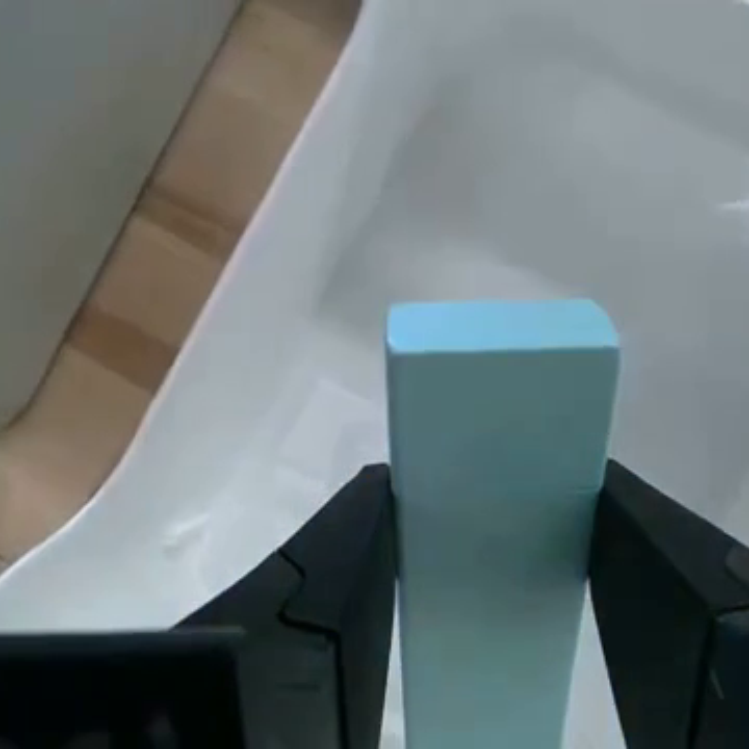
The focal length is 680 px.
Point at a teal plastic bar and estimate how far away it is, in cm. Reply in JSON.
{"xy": [502, 367], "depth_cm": 8.3}
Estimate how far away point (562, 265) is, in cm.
18.5
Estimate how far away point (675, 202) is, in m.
0.18
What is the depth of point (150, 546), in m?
0.17
